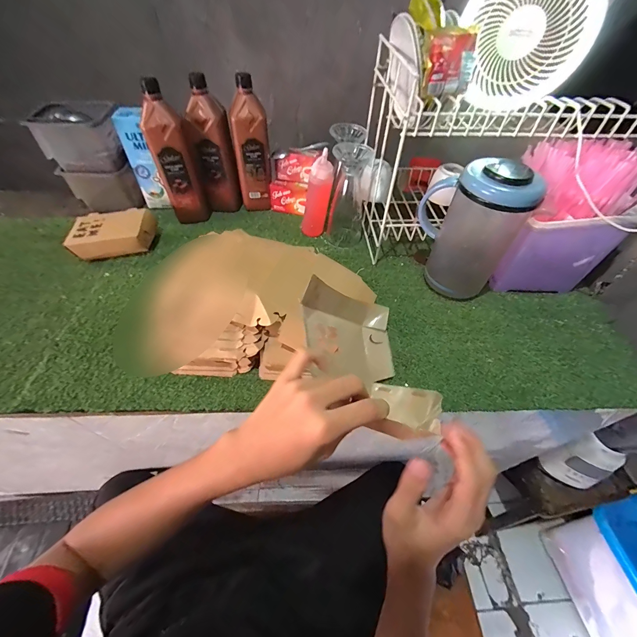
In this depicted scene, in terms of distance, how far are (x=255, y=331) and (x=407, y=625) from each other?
0.352 metres

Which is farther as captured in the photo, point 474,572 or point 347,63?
point 347,63

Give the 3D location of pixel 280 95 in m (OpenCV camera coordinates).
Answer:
(-0.199, -1.152, 1.562)

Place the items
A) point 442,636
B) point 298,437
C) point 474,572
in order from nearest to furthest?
1. point 298,437
2. point 442,636
3. point 474,572

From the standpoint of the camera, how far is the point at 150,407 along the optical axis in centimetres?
43.1

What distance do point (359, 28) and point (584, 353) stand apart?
166.0 centimetres

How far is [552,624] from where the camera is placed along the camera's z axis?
1036 millimetres

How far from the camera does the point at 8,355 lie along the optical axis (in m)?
0.491

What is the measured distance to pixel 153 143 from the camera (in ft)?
1.882

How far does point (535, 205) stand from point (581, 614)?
56.64 inches

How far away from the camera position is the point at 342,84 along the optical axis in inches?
60.69

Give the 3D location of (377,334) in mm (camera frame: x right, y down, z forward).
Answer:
(93, 25, 479)

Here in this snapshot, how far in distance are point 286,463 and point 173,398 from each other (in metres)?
0.262

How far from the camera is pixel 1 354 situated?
490 mm

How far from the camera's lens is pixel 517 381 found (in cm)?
47.8

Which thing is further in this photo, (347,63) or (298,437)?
(347,63)

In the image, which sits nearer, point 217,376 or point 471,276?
point 217,376

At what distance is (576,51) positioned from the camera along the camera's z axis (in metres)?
0.435

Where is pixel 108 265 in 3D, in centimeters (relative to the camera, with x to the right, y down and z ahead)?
(-44.3, -11.1, 63.5)

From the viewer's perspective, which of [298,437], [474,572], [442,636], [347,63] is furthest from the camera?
[347,63]

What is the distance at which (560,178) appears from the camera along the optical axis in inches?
17.55

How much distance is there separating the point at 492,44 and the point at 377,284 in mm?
413

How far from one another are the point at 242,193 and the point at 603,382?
2.591ft
